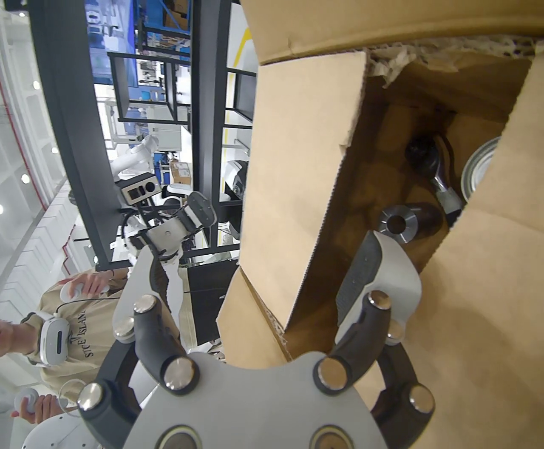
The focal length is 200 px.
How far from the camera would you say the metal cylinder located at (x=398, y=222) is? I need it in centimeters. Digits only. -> 19.6
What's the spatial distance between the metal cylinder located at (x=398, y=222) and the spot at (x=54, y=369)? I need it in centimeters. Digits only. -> 100.7
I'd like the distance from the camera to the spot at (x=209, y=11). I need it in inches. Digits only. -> 19.0
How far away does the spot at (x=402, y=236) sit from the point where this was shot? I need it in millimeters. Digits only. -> 191
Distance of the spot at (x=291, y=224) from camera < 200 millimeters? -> Yes.
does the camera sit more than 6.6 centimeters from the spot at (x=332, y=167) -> Yes.
